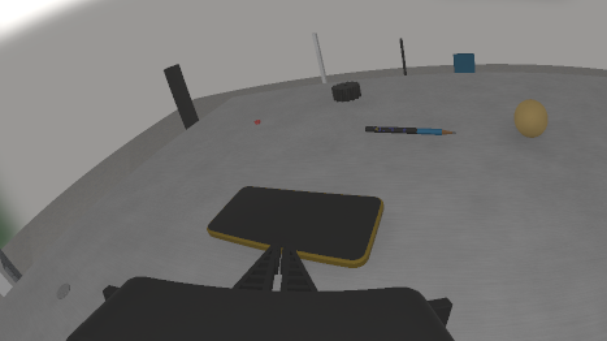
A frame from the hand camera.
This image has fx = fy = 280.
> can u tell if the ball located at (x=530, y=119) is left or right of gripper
Looks like right.
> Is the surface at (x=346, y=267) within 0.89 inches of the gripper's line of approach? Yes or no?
no
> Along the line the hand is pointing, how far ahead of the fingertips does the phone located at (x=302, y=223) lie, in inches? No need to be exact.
Roughly 2 inches.
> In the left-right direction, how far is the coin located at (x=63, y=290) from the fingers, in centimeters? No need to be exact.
Probably 24 centimeters to the left.
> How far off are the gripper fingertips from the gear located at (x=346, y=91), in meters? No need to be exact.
0.35 meters away.
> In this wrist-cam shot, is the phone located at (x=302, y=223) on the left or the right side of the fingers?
That's right.
